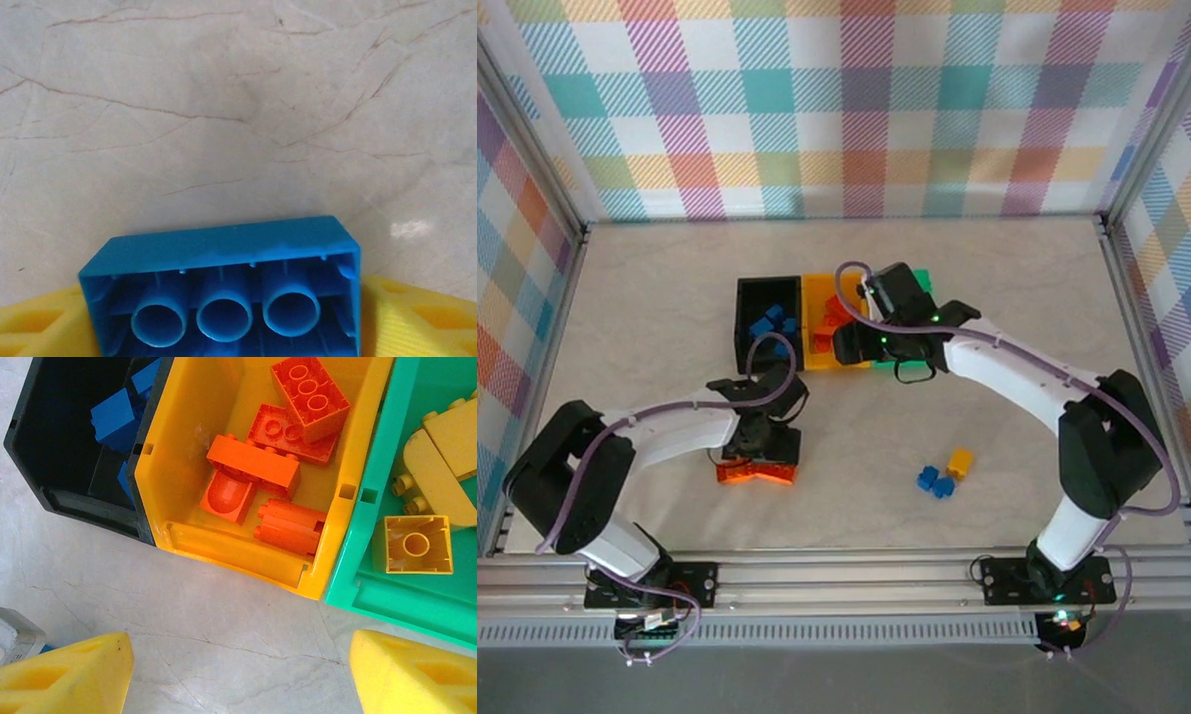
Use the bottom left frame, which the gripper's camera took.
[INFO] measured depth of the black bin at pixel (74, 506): 23.8 centimeters
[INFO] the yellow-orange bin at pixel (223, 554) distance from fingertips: 10.2 centimeters
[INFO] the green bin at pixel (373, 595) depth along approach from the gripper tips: 6.2 centimeters
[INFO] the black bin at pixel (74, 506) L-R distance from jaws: left by 13.3 centimeters
